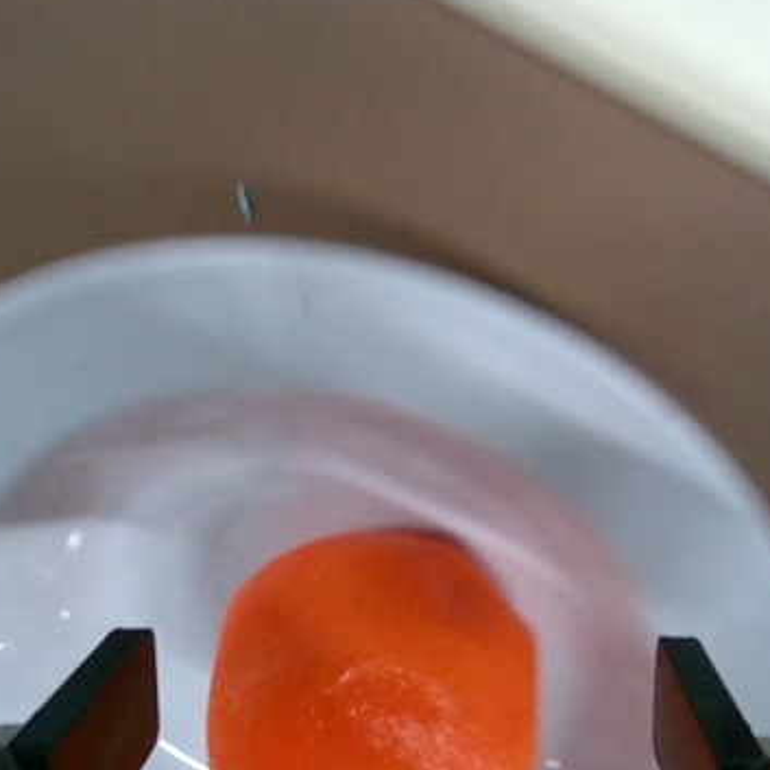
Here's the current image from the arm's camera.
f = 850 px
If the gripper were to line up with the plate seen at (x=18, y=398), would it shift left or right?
left

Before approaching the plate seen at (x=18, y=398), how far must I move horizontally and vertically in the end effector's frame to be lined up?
left by 0.081 m; up by 0.054 m

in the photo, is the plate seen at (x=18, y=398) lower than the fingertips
no

